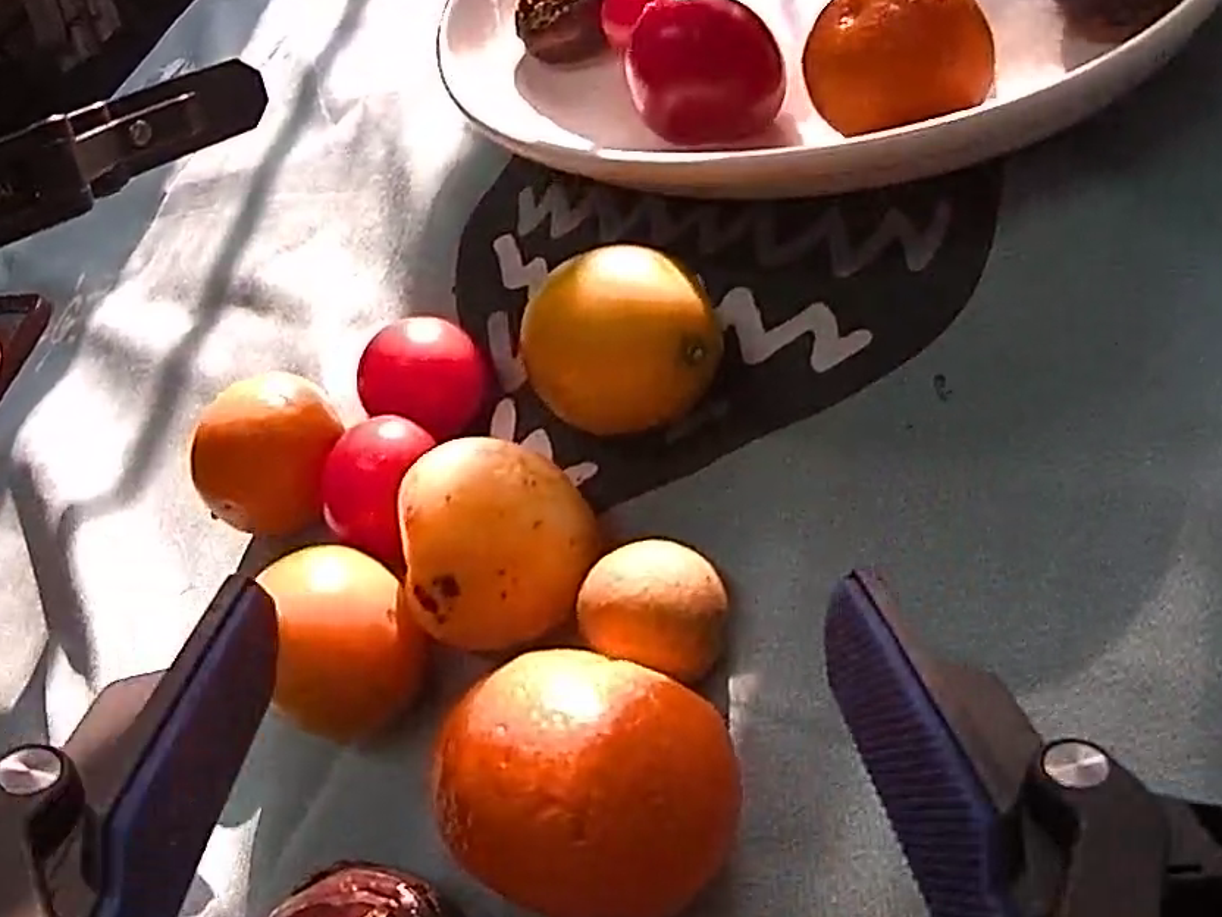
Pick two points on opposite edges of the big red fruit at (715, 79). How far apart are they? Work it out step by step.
Physical size ≈ 4.1 cm
Opposite edges: (628, 36), (779, 111)
Size in the image = √((779 - 628)² + (111 - 36)²) = 169 px
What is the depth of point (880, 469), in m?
0.16
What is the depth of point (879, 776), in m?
0.09
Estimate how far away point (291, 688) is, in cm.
15.2
